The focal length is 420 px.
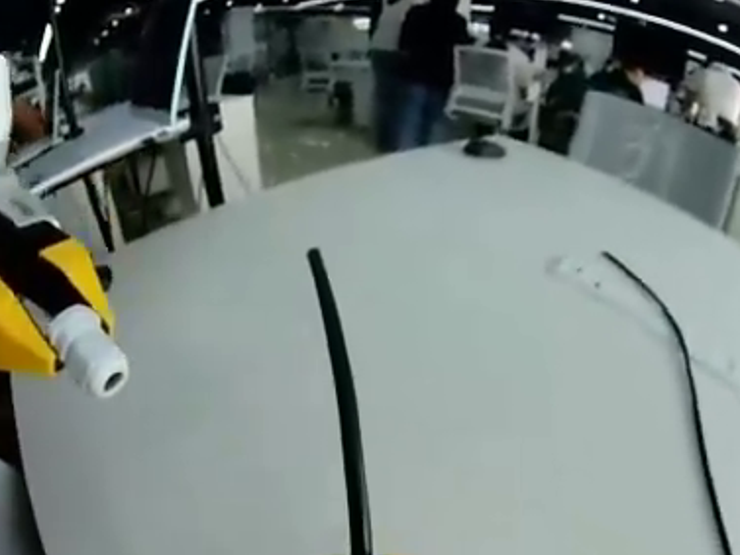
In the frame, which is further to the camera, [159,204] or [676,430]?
[159,204]

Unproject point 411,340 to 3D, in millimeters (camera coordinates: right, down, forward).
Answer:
(37, 56, 370)

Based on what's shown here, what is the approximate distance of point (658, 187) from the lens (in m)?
0.844

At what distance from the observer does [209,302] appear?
0.417 meters

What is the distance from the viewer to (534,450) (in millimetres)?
269

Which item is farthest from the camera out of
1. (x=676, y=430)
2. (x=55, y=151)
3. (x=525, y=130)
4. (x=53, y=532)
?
(x=525, y=130)

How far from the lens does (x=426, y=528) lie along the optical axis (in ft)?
0.721

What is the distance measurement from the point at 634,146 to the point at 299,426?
1.043 meters

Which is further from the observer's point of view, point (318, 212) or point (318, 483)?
point (318, 212)

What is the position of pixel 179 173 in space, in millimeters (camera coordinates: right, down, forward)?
(-974, -582, 1976)

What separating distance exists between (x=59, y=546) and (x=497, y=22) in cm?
389.8

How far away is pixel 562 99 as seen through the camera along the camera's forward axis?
2.214m

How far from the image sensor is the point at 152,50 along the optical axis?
0.581 m

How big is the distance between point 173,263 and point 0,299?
41.0 centimetres

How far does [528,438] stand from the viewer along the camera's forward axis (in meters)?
0.279

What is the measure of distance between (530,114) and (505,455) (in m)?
3.258

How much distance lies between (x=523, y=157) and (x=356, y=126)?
3508mm

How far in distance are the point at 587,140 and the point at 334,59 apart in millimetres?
3947

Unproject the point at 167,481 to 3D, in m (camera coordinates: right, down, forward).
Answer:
(-0.142, 0.138, 0.239)

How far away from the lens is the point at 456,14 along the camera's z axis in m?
2.541

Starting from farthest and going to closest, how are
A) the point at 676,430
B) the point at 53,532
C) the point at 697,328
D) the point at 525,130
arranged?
1. the point at 525,130
2. the point at 697,328
3. the point at 676,430
4. the point at 53,532

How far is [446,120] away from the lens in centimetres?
306.7
